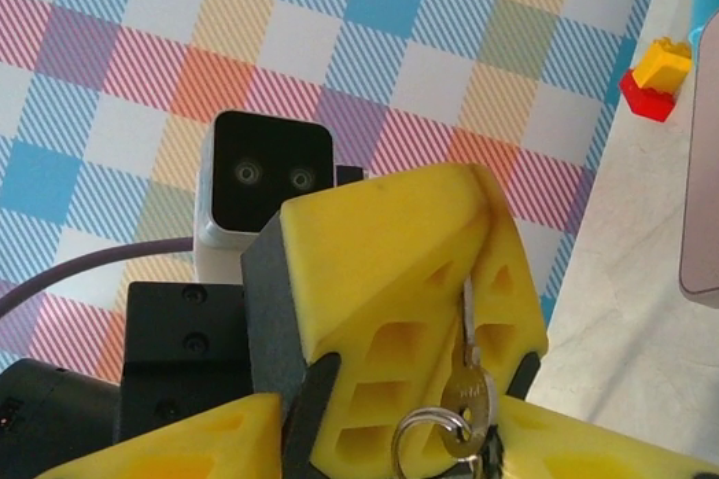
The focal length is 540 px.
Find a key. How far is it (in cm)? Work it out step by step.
Position in the image: (468, 394)
Edge pixels: (469, 279), (469, 456)
Size in pixels = 456 - 279 = 177 px
Physical size ~ 3.0 cm
Depth = focal length * physical size / size in pixels = 540 * 3.0 / 177 = 9.2 cm
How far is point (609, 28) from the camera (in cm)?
68.7
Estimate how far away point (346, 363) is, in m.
0.088
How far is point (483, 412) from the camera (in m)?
0.084
